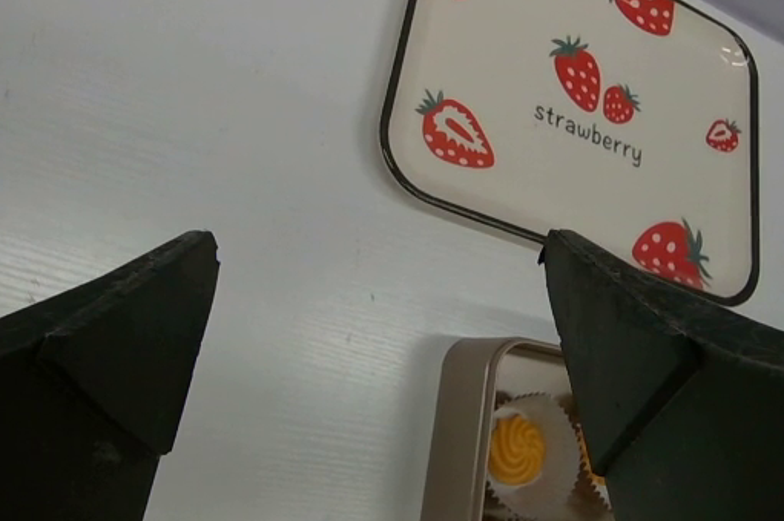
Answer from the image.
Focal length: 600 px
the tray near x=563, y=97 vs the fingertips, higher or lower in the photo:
higher
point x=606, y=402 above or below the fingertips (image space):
below
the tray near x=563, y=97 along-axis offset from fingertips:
261 mm
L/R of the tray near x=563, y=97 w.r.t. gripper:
right
